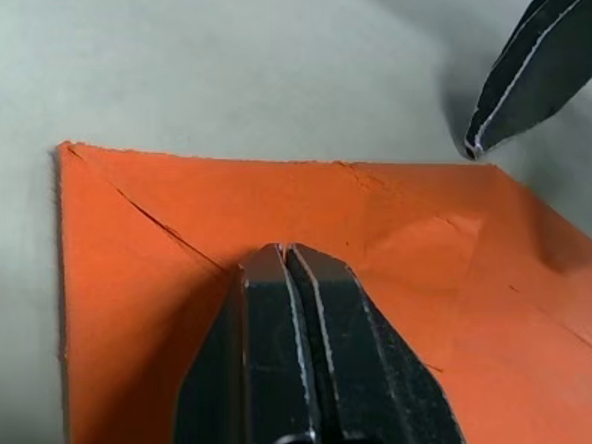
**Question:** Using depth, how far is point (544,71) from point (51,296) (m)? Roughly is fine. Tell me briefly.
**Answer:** Going straight from point (544,71) to point (51,296) covers 0.12 meters.

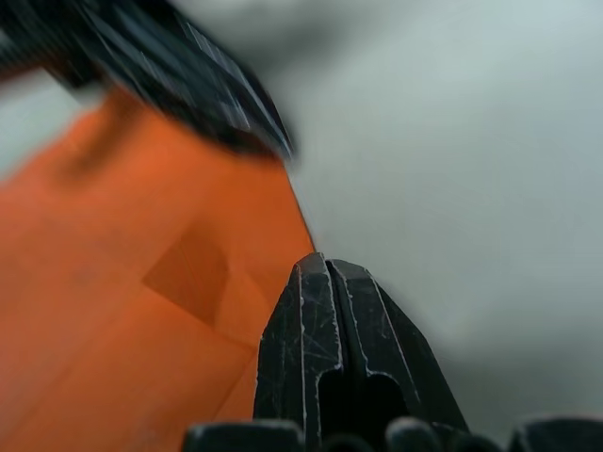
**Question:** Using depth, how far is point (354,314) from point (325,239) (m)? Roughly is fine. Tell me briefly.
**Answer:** Going straight from point (354,314) to point (325,239) covers 0.05 meters.

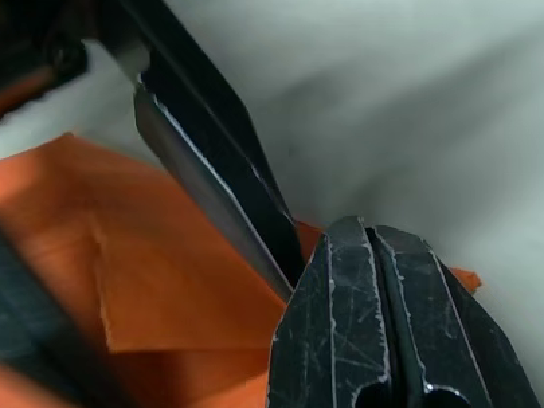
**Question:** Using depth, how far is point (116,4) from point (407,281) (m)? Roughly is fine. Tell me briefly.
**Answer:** Going straight from point (116,4) to point (407,281) covers 0.08 meters.

